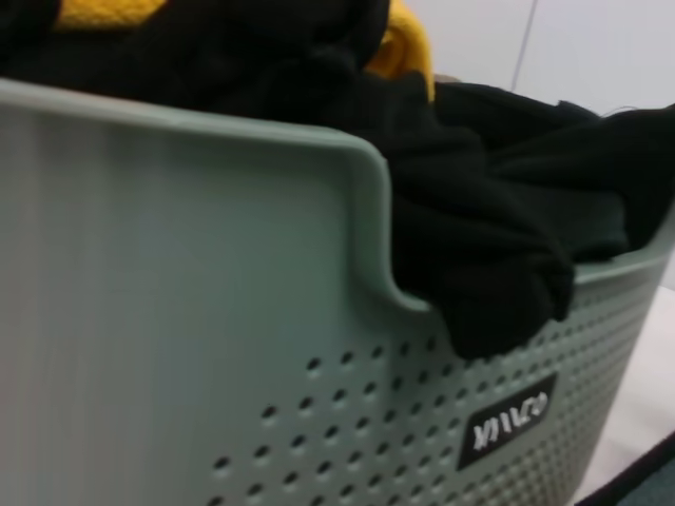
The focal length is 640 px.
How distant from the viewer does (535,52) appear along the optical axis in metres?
0.587

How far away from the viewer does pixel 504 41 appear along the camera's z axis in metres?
0.570

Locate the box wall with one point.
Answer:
(158, 295)

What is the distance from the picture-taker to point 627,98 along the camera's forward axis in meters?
0.657

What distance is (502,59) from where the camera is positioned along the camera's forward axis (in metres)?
0.576

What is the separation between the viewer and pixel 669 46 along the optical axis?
25.44 inches
